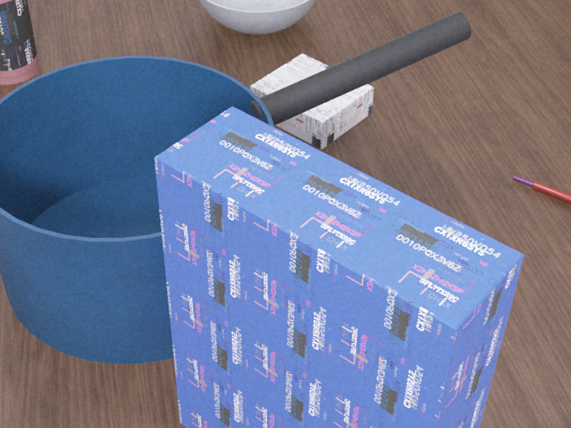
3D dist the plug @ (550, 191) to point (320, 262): 40 cm
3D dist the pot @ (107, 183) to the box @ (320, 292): 38 cm
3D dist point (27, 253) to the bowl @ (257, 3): 49 cm
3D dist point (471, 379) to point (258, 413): 14 cm
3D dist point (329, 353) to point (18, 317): 30 cm
